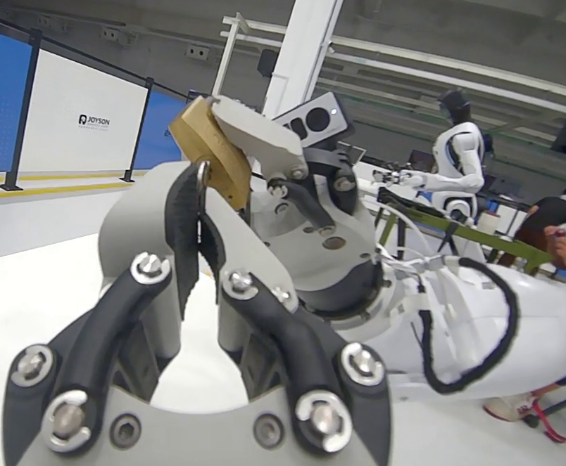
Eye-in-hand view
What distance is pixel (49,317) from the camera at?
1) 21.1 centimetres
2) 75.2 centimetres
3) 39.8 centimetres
3
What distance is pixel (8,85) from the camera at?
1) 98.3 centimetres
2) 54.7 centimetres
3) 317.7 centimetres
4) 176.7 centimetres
4
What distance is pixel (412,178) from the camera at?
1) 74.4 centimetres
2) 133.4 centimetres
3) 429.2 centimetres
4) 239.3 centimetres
4
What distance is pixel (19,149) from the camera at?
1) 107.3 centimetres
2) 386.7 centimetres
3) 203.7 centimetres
3
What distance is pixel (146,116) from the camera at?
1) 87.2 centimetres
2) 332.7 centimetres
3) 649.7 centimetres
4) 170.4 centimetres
2
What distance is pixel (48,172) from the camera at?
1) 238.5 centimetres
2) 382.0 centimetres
1
